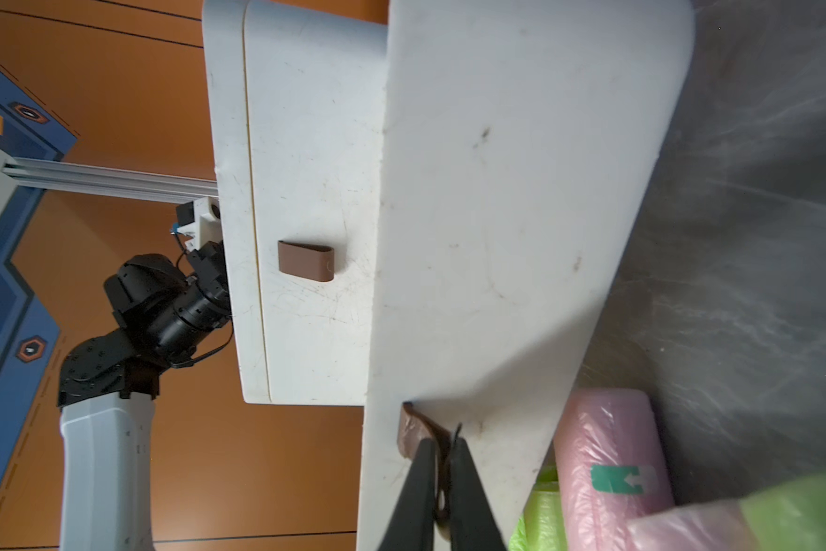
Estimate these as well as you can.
Q1. how much to move the arm left or right and up or down so it lines up with the brown handle strap at column 409, row 430
(Unit: cm)
A1. left 1, up 0

